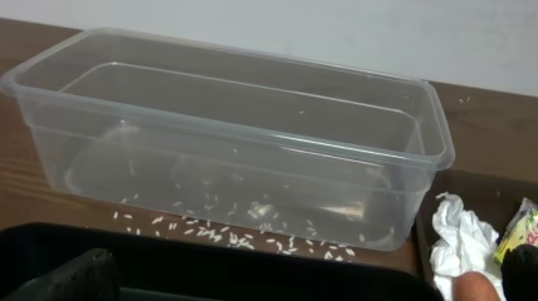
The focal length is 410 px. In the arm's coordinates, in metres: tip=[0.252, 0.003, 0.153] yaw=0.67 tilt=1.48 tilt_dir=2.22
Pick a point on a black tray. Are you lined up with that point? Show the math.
Black tray: at (210, 297)
Where the gripper would land if it went straight down: below the picture
Offset right in the picture ≈ -0.041 m
Offset up in the picture ≈ 0.101 m
Picture right, in the arm's axes = (cos(yaw), sin(yaw)) = (cos(0.67), sin(0.67)) = (0.784, 0.621)
Picture up, in the arm's axes = (-sin(yaw), cos(yaw)) = (-0.621, 0.784)
Move = offset right × picture right + offset up × picture up = -0.041 × (0.784, 0.621) + 0.101 × (-0.621, 0.784) = (-0.095, 0.054) m
New position = tip + move = (0.252, 0.003) + (-0.095, 0.054) = (0.157, 0.057) m
Distance to move = √((-0.095)² + 0.054²) = 0.109 m
Lined up (within 0.02 m)? 0.109 ≥ 0.02, so no
